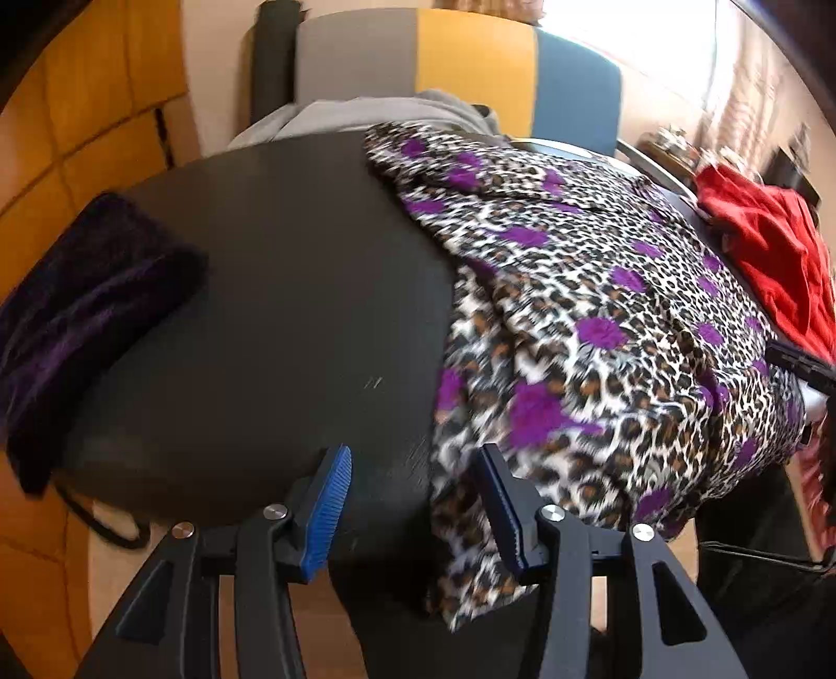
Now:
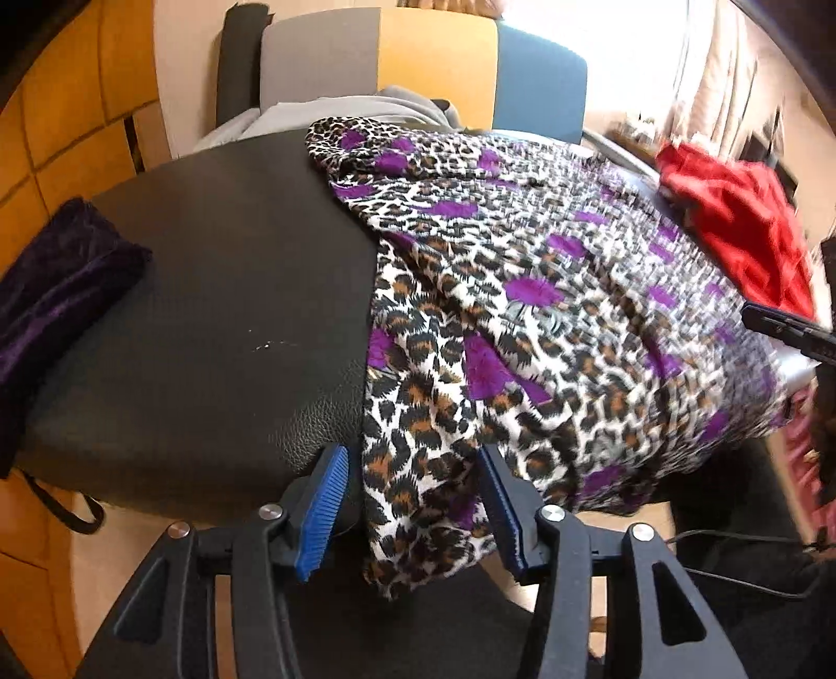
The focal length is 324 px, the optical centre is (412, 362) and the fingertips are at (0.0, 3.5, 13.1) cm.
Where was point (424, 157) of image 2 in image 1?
[492, 175]
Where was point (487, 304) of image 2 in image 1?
[560, 346]
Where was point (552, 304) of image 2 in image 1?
[617, 347]
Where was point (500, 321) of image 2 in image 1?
[573, 363]
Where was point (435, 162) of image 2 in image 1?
[503, 181]
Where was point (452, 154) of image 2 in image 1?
[518, 173]
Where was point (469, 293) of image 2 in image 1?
[544, 334]
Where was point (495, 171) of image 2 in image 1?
[559, 194]
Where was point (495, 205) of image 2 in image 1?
[563, 233]
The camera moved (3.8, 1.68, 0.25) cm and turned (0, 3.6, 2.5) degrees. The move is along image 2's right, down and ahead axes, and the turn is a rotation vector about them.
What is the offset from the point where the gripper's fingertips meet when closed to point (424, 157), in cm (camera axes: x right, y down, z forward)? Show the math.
In image 1: (492, 175)
Lens distortion: too large to triangulate
Estimated depth ≈ 25.1 cm
Right of the camera ≈ 1.1 cm
Down from the camera ≈ -18.6 cm
Offset = (right, down, depth) − fingertips = (1.1, -18.6, 25.1) − (0.0, 3.5, 13.1) = (1.1, -22.1, 12.0) cm
Between the fingers? no
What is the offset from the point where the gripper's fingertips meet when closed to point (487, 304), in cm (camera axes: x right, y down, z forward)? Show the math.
In image 1: (560, 346)
Lens distortion: too large to triangulate
Estimated depth ≈ 15.6 cm
Right of the camera ≈ 3.8 cm
Down from the camera ≈ -2.9 cm
Offset = (right, down, depth) − fingertips = (3.8, -2.9, 15.6) − (0.0, 3.5, 13.1) = (3.8, -6.4, 2.5) cm
Between the fingers? no
